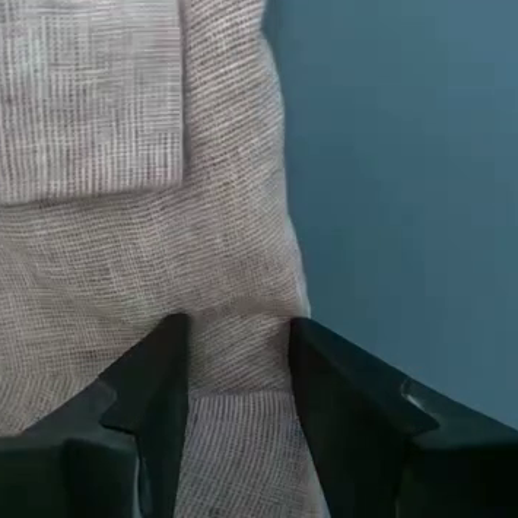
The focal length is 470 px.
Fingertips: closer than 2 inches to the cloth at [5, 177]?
no

